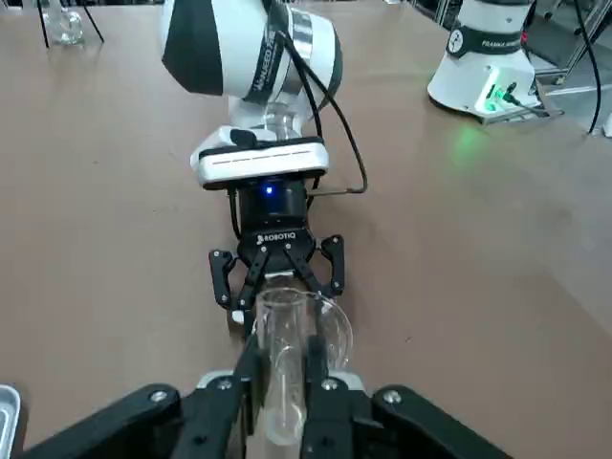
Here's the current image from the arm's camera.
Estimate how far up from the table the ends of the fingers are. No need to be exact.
about 0.21 metres
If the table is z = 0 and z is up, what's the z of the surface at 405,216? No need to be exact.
about 0.00 metres
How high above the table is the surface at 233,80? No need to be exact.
about 0.20 metres
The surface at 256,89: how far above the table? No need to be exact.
about 0.18 metres
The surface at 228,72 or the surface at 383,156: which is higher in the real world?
the surface at 228,72
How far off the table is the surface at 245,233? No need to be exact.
about 0.07 metres
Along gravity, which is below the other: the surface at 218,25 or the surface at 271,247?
the surface at 271,247
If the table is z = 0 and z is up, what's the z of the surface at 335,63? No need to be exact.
about 0.20 metres
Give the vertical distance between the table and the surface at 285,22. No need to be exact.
about 0.24 metres
